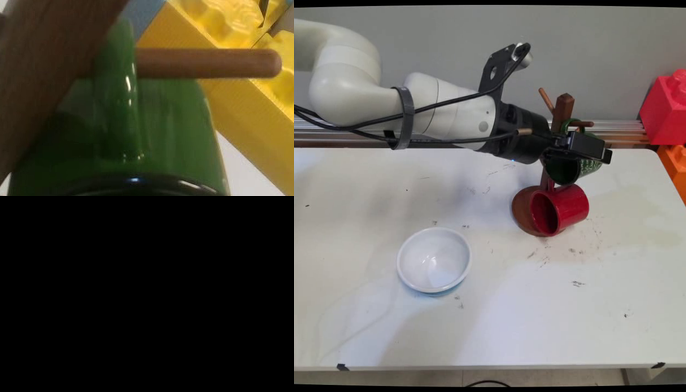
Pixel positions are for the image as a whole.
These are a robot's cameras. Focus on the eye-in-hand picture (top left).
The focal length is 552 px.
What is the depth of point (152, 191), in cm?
16.0
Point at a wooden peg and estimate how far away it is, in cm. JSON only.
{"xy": [209, 62], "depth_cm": 16.7}
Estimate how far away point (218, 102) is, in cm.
91.1
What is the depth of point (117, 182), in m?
0.16
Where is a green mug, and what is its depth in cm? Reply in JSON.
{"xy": [117, 168], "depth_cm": 16.0}
